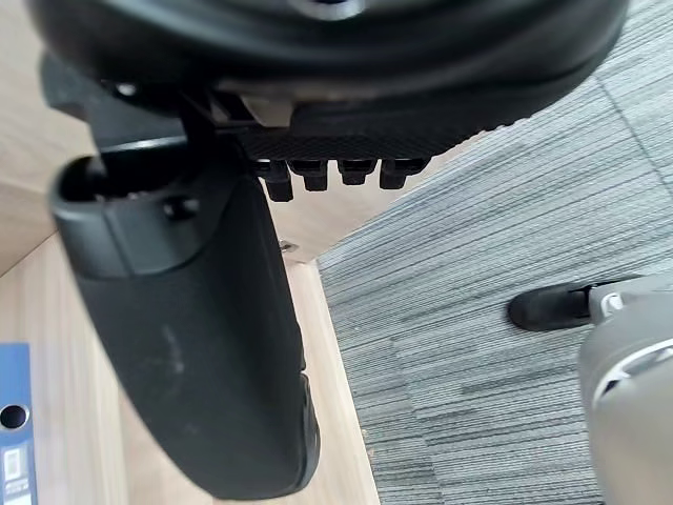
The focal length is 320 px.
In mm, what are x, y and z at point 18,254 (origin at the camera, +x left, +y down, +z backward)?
(356, -3, -341)

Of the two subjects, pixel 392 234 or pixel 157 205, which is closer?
pixel 157 205

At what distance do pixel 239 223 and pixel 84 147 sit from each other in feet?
0.99

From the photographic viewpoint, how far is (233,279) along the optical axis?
0.193 feet

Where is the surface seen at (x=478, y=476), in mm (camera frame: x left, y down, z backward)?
(-227, 365, -524)

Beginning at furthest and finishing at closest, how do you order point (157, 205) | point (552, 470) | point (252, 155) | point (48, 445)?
point (552, 470), point (48, 445), point (252, 155), point (157, 205)

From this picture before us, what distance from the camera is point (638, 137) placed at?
19.22 inches

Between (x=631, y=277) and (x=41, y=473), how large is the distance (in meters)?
0.74

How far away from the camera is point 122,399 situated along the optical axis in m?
0.27

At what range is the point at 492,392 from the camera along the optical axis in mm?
534

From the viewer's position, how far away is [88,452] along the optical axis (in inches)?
10.11

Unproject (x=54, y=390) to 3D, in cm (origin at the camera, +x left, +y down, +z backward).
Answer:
(25.3, 11.8, -27.3)

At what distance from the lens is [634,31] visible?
20.00 inches

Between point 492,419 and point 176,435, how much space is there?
0.59 meters

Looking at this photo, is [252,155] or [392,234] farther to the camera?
[392,234]

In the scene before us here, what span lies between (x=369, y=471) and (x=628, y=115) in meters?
0.76

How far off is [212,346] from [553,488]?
64.1 centimetres

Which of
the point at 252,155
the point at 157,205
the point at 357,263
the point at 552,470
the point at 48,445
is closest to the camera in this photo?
the point at 157,205

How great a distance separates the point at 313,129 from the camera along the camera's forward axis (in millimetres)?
62

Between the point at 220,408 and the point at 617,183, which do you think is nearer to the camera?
the point at 220,408

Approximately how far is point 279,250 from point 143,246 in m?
0.03

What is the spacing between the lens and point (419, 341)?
599mm

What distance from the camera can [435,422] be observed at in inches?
22.26
